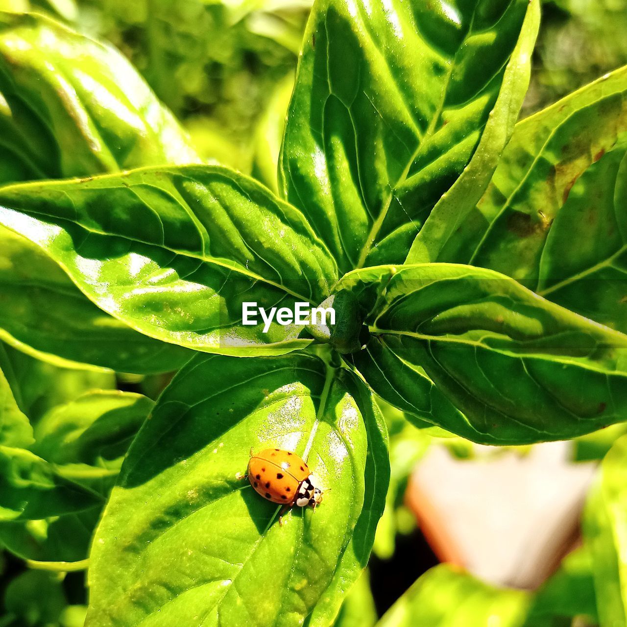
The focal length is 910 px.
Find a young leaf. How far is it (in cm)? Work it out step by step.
Position in the image: (91, 427)
Edges: (33, 449), (153, 403)
Size in the image = sqrt((153 - 33)**2 + (449 - 403)**2) = 129 px
Physical size ~ 1.4 cm
Depth = focal length * physical size / size in the image = 910 * 1.4 / 129 = 9.9 cm
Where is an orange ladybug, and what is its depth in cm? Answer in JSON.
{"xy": [283, 478], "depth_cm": 7.8}
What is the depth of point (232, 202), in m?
0.08
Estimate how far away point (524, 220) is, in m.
0.09
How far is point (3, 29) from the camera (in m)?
0.09
